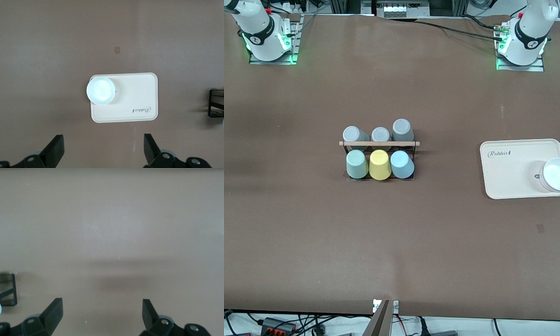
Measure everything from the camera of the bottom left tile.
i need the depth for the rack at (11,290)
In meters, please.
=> 0.521 meters
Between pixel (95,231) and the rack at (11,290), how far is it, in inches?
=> 15.8 inches
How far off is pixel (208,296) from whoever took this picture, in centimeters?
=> 53.6 centimeters
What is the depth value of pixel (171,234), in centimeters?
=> 52.0 centimeters
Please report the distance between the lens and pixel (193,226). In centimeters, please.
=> 51.6 centimeters
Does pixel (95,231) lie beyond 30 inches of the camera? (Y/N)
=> N
